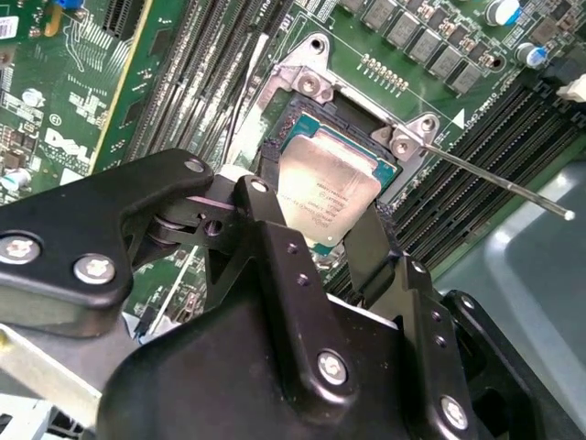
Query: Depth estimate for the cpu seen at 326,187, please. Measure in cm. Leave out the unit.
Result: 14.7
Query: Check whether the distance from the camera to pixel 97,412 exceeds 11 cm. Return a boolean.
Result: False
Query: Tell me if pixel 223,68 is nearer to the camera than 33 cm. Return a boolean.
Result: True
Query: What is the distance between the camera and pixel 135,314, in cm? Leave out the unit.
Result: 22.5
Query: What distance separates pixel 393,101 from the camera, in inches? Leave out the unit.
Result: 5.8
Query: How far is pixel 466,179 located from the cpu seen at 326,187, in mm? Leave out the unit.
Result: 64
